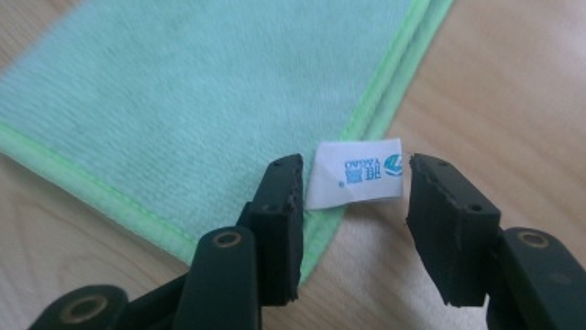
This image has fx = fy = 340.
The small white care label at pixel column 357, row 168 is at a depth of 97 mm.
